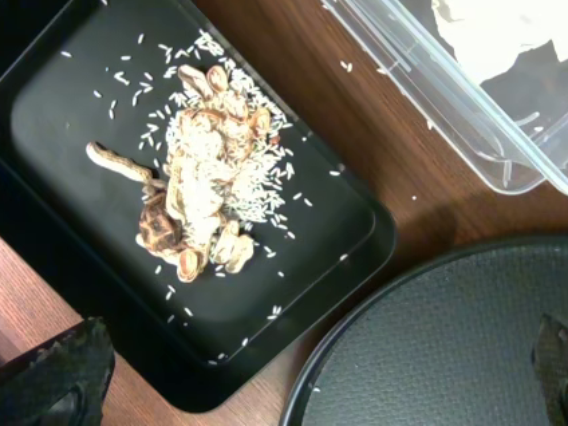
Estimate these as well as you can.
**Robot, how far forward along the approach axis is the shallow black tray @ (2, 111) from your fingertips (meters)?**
0.215 m

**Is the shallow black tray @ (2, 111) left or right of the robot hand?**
left

